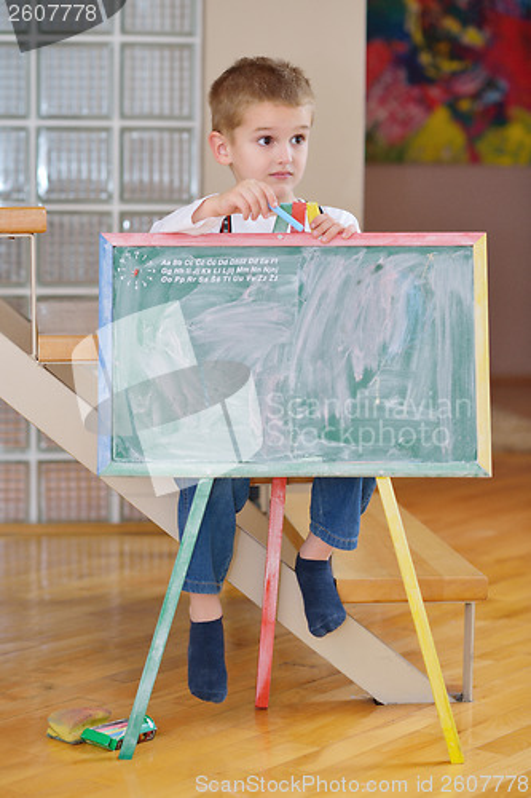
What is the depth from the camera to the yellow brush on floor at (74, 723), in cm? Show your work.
Edge pixels: (47, 721), (107, 721)
Actual size across the line of sight ≈ 8.7 cm
Size in the image = 107 − 47 = 60 px
Focal length ≈ 2340 px
Distance = focal length × actual size ÷ size in the image = 2340 × 8.7 ÷ 60 = 339.3 cm
